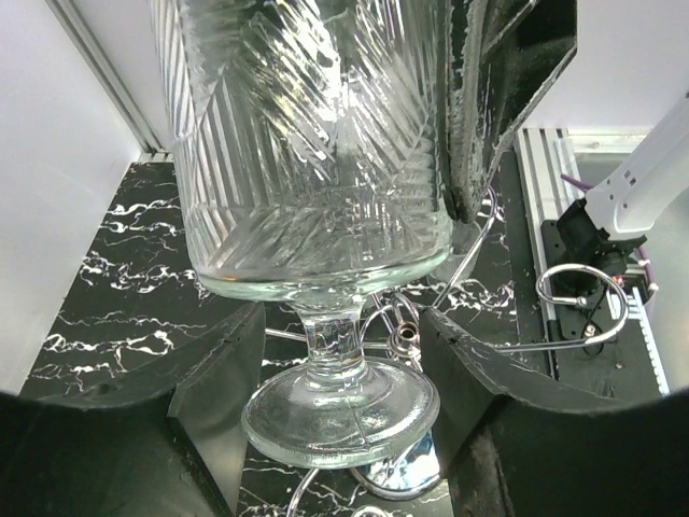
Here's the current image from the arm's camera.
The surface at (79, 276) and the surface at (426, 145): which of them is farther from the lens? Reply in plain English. The surface at (79, 276) is the farther one.
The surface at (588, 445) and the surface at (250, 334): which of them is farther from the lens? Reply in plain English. The surface at (250, 334) is the farther one.
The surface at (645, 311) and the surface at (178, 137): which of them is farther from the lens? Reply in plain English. The surface at (645, 311) is the farther one.
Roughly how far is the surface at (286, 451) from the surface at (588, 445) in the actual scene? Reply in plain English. The distance is about 0.068 meters.
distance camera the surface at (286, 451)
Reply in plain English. Around 0.097 meters.
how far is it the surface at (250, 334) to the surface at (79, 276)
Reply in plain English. Around 0.715 meters, point to point.
